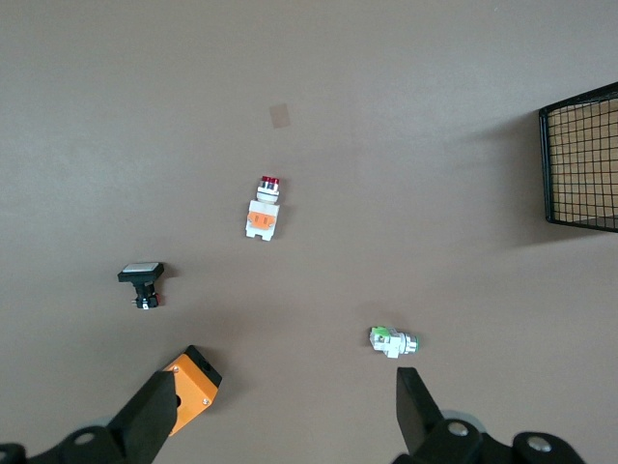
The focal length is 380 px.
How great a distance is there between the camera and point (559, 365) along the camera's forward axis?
54.9cm

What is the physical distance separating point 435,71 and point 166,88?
352 mm

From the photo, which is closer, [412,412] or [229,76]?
[412,412]

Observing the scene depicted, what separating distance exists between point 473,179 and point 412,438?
1.481 ft

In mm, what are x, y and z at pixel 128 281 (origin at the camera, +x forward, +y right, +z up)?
(491, -242, -60)

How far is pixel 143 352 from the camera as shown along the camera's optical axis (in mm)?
538

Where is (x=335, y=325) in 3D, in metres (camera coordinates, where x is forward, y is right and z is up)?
(0.536, 0.034, -0.127)

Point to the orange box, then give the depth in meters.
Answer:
(191, 388), 0.478 meters

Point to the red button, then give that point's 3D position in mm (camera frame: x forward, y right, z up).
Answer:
(264,210), at (483, -62, 33)

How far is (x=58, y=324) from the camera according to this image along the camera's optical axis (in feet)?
1.739

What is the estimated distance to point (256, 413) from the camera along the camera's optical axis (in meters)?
0.554

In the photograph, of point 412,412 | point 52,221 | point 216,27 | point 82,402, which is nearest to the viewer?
point 412,412

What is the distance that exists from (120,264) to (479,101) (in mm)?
537

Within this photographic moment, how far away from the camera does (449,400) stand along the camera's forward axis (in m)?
0.555

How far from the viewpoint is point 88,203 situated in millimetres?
506

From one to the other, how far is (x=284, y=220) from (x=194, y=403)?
26.4cm

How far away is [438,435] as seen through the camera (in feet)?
0.339

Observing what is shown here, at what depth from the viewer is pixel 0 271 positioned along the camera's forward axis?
0.518 m

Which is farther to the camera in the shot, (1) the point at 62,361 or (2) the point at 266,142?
(1) the point at 62,361
